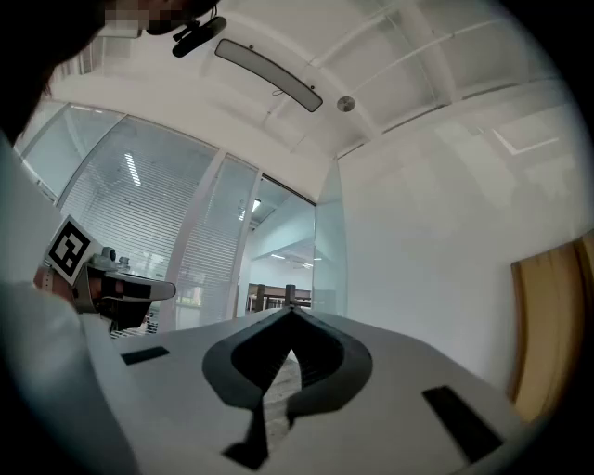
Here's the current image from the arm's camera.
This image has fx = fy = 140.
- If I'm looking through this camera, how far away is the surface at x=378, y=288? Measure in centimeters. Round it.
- 129 centimeters.
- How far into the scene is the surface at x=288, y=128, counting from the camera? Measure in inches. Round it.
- 81 inches.
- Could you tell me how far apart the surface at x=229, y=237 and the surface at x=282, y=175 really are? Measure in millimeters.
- 1030 millimeters.
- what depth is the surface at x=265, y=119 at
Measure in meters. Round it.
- 1.59 meters.
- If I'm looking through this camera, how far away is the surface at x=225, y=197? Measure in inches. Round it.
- 46 inches.
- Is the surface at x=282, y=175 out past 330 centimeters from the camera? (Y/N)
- N.
